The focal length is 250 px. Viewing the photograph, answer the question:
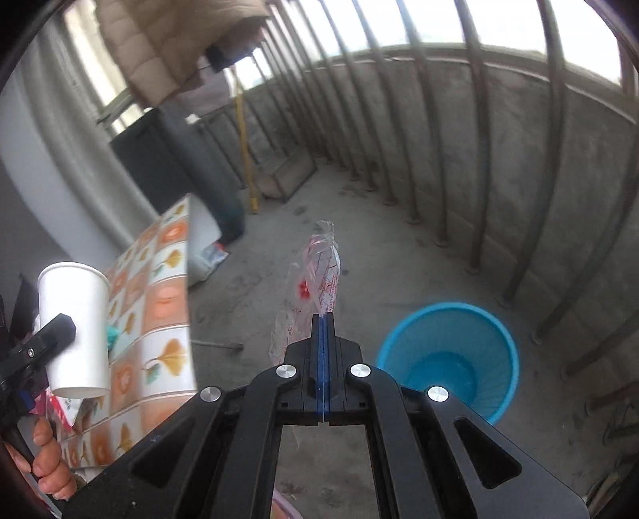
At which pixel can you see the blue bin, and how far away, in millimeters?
(447,355), 495 millimeters

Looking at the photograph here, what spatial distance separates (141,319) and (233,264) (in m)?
0.774

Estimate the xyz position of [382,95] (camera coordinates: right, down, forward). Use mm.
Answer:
(160, -490, 583)

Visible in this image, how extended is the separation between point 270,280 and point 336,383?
849mm

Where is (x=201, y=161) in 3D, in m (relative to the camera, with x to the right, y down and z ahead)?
(-0.533, -0.427, 0.871)

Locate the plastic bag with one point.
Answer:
(316, 288)

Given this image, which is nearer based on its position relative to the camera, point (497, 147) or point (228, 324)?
point (497, 147)

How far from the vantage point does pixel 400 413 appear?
54 millimetres

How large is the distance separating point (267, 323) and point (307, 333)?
27.66 inches

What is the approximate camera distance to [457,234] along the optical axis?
0.668 m

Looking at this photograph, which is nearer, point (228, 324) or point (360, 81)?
point (360, 81)

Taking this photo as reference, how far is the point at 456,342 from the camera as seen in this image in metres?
0.457

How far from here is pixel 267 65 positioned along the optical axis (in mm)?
1098

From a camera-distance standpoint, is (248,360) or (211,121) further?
(211,121)

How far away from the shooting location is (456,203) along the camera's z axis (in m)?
0.593

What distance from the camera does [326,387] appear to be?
0.067 meters

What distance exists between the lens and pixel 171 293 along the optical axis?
30.1cm

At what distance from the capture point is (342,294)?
745 millimetres

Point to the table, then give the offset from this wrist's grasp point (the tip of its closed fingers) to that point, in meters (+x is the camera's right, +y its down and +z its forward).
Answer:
(160, 304), offset (-0.240, 0.022, 0.157)

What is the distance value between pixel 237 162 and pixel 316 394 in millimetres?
1627
